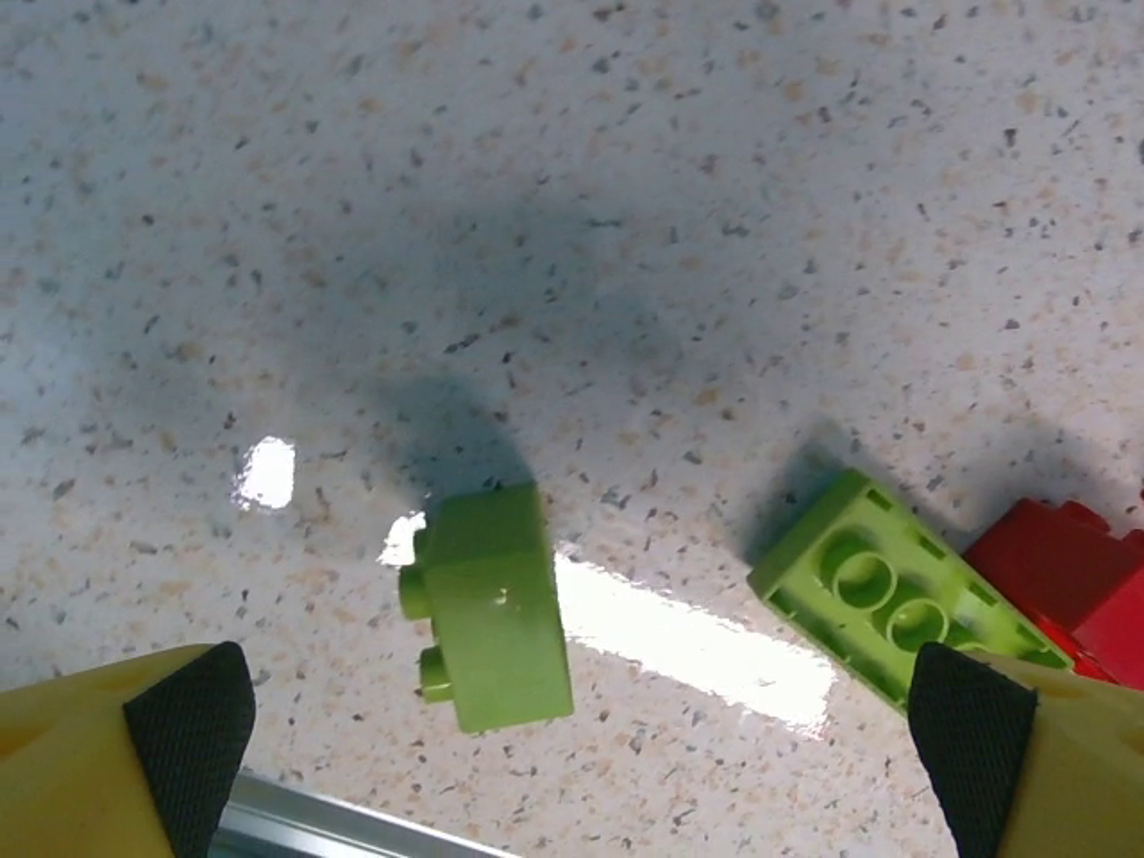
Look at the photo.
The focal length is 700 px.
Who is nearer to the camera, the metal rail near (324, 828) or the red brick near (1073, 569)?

the red brick

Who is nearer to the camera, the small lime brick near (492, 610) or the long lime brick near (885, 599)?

the small lime brick

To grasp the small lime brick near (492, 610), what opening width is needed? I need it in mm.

~20 millimetres

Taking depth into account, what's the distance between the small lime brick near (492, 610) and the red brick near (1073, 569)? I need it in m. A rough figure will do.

~0.11 metres

